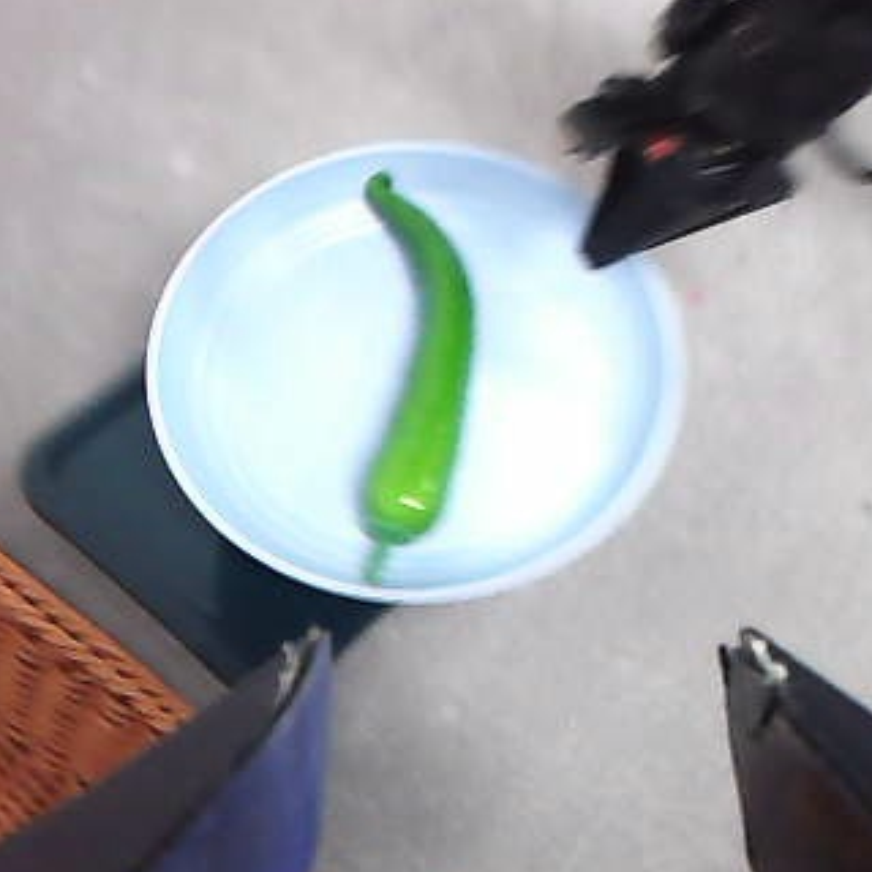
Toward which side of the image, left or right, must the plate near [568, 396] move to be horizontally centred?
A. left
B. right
A.
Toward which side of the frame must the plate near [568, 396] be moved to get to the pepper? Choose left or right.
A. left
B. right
A.
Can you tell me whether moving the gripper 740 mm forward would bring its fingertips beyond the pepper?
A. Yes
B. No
A.
